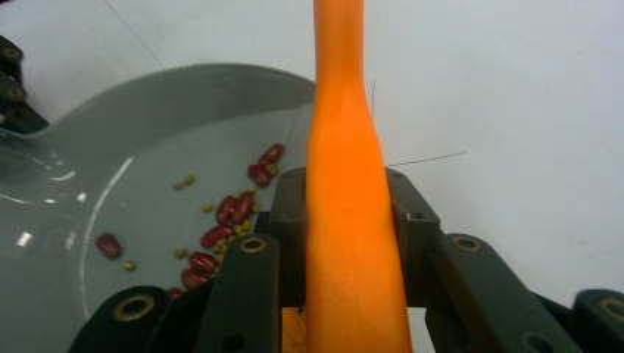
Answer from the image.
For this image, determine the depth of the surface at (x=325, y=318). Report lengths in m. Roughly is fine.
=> About 0.07m.
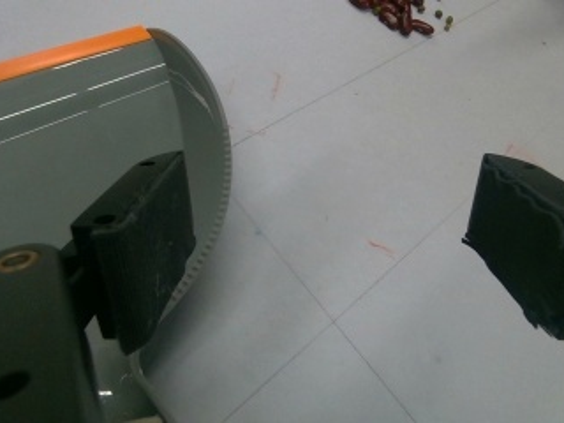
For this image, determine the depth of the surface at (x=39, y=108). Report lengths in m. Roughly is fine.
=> About 0.18m.
